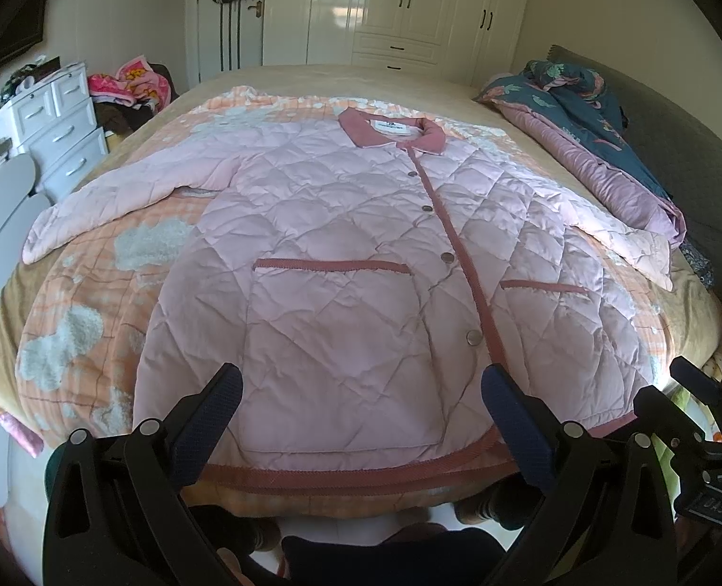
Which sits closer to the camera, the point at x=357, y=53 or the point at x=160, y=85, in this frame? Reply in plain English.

Looking at the point at x=357, y=53 and the point at x=160, y=85, what sits nearer the lens is the point at x=160, y=85.

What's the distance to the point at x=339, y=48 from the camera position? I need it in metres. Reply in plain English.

The point at x=339, y=48 sits 1.950 meters from the camera.

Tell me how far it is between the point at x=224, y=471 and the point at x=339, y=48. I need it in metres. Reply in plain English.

A straight line from the point at x=224, y=471 to the point at x=339, y=48 would be 2.937 meters long.

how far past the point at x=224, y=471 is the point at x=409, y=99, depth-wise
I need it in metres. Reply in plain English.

The depth offset of the point at x=409, y=99 relative to the point at x=224, y=471 is 0.752 meters.

